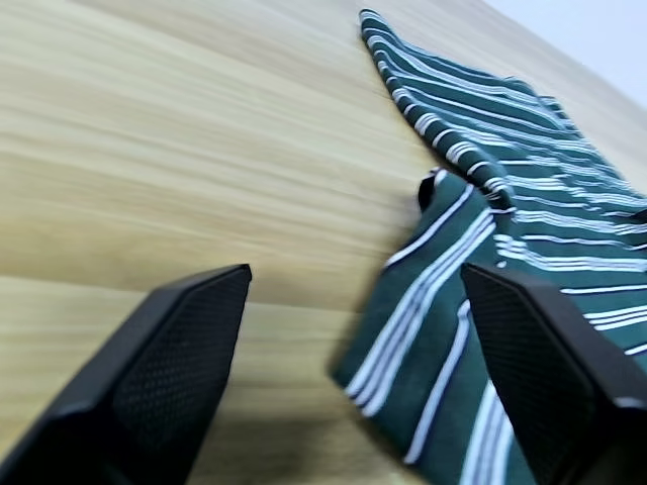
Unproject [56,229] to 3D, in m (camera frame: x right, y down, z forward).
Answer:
(-0.092, -0.010, 0.102)

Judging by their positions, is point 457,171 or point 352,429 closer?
point 352,429

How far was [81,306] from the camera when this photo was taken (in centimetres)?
9.5

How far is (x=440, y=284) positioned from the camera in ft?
0.453

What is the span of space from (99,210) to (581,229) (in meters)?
0.303

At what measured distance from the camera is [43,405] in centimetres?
8.1

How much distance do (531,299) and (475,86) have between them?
296 millimetres

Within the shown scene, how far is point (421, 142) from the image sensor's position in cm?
22.1

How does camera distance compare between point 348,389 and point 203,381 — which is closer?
point 203,381

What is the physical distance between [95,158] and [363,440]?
0.143m

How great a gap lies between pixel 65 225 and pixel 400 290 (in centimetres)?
12.6

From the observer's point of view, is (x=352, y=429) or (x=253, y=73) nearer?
(x=352, y=429)

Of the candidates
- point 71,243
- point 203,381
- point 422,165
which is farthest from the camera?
point 422,165

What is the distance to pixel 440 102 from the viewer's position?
255 mm

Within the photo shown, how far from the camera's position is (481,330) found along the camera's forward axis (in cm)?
8.8

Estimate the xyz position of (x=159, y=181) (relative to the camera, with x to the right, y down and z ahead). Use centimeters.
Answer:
(-6.9, -3.2, 12.4)

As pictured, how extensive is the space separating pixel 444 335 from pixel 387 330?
25 millimetres

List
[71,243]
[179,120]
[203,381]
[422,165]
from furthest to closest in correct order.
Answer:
[422,165]
[179,120]
[71,243]
[203,381]

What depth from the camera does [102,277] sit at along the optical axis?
101 millimetres

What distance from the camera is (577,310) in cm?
6.2

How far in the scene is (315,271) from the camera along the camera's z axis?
0.131 m

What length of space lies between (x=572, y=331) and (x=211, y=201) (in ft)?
0.409

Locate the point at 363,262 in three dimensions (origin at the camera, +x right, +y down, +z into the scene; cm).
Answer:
(1.5, 0.1, 14.5)
